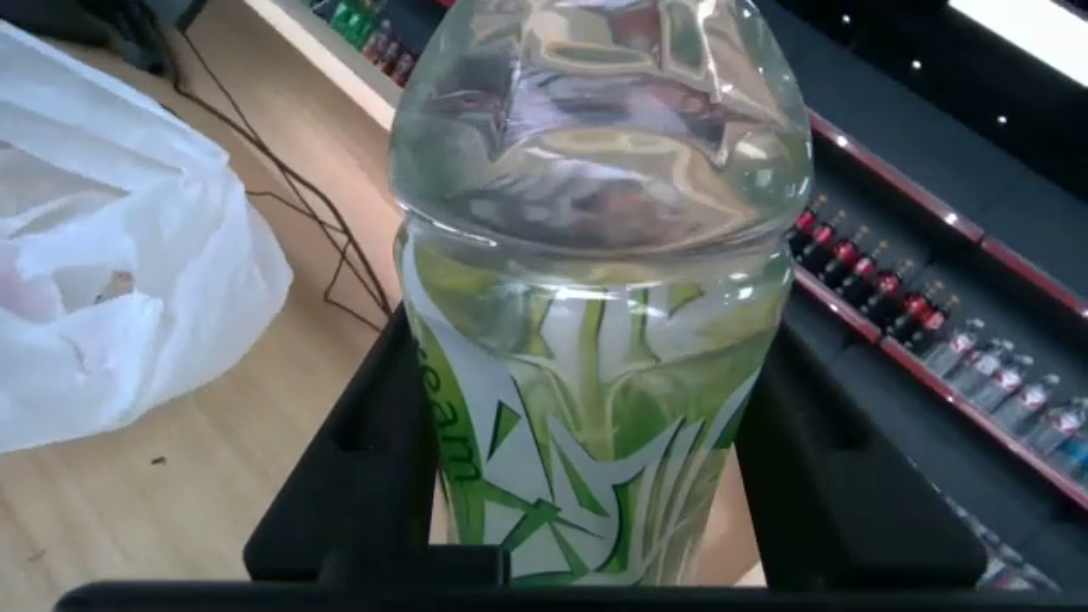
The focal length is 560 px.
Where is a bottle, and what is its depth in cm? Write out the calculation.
Position in the image: (1014, 415)
Endpoints: (1003, 428), (1055, 376)
Apparent size = sqrt((1055 - 1003)**2 + (428 - 376)**2) = 74 px
Physical size ~ 23.5 cm
Distance from the camera = focal length * physical size / apparent size = 560 * 23.5 / 74 = 177.8 cm
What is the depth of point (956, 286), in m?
1.837
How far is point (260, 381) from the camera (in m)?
0.373
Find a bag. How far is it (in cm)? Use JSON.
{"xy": [145, 272], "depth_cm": 30.4}
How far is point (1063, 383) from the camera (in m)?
1.724
